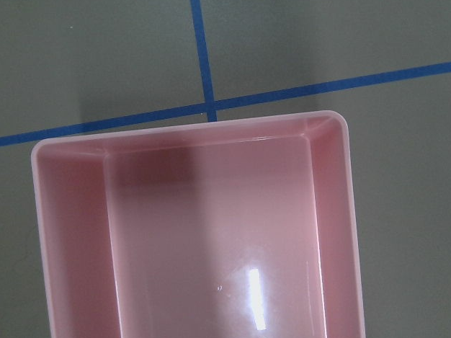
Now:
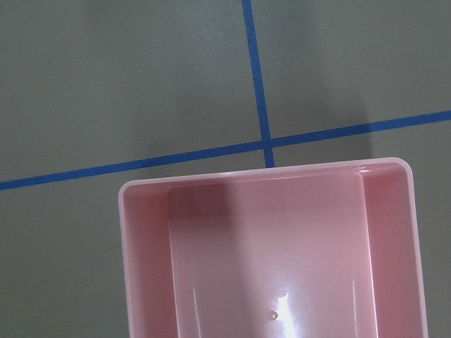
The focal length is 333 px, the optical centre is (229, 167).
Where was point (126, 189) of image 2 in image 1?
[41, 147]
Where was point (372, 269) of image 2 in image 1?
[318, 236]
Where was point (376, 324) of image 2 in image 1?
[322, 293]
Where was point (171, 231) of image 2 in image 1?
[110, 201]
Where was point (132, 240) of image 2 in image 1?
[51, 205]
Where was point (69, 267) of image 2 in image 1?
[1, 241]
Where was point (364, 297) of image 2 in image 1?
[311, 265]
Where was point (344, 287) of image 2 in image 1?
[290, 256]
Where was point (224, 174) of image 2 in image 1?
[147, 130]
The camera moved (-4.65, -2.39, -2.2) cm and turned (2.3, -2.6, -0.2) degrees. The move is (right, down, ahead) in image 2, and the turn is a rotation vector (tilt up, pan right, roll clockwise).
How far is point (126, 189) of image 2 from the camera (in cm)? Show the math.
Match in image 1: (41, 147)
Lens distortion: small
Without the rotation = (41, 147) rotated by (-2.3, 2.6, 0.2) degrees = (61, 160)
Parallax in x = 61 − 126 = -65 px
Pixels from centre = 61 − 229 = -168 px
Depth = (focal length × move right − pixels from centre × move ahead) / parallax = (333 × (-4.65) − (-168) × (-2.2)) / (-65) = (-1548.45 − 369.6) / (-65) = -1918.05 / (-65) = 29.5 cm
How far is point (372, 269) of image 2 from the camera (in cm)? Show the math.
Match in image 1: (318, 236)
Lens distortion: small
Without the rotation = (318, 236) rotated by (-2.3, 2.6, 0.2) degrees = (335, 251)
Parallax in x = 335 − 372 = -37 px
Pixels from centre = 335 − 229 = 106 px
Depth = (focal length × move right − pixels from centre × move ahead) / parallax = (333 × (-4.65) − 106 × (-2.2)) / (-37) = (-1548.45 − (-233.2)) / (-37) = -1315.25 / (-37) = 35.5 cm
